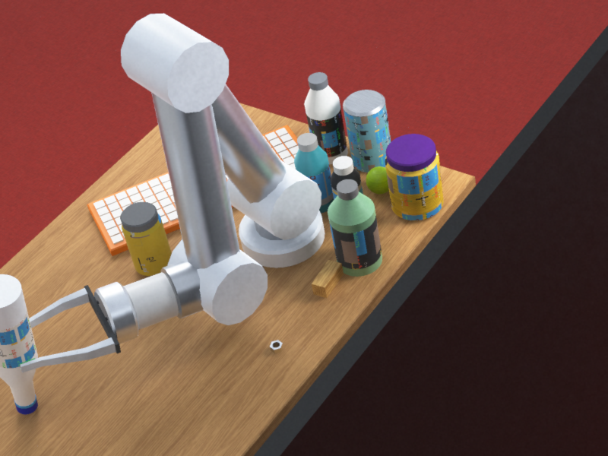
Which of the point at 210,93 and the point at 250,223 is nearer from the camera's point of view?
the point at 210,93

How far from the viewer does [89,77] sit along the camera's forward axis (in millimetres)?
4003

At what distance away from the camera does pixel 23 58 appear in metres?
4.135

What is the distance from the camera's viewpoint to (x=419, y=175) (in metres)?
1.918

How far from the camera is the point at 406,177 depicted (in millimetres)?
1921

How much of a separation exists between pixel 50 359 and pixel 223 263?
26.3cm

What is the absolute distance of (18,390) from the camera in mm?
1769

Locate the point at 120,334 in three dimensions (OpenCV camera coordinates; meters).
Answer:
(-0.246, 0.143, 1.754)

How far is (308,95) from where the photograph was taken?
2.049 meters

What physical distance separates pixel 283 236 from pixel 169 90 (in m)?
0.356

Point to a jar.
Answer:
(145,238)

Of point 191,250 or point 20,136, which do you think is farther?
point 20,136

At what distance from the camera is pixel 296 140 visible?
215.0cm

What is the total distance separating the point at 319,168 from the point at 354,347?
2.699 feet

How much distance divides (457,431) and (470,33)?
8.516 feet

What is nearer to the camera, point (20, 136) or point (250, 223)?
point (250, 223)

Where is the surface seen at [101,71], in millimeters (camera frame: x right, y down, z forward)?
(-621, -479, 4015)

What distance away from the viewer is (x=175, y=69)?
1.632 metres
